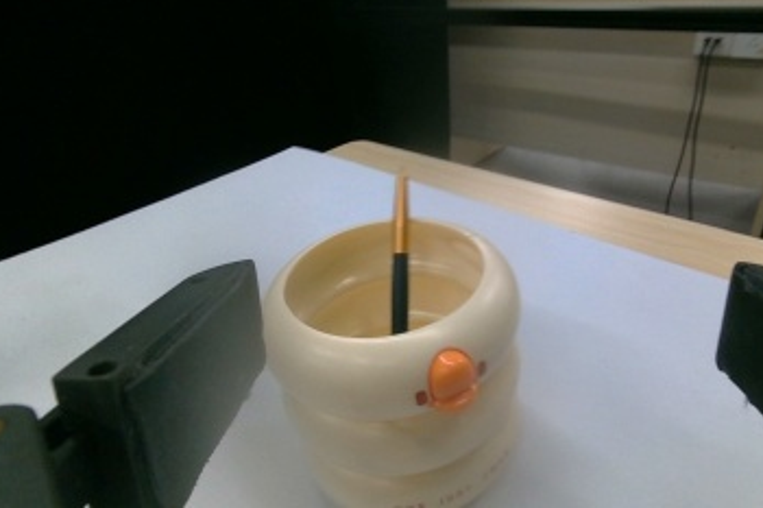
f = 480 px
Operator: Measure the width of the orange button at pixel (452,376) from the image. (in cm)
Robot: 1.5 centimetres
Operator: How far does the camera sit from the orange button at pixel (452,376), in cm?
Robot: 15.0 centimetres
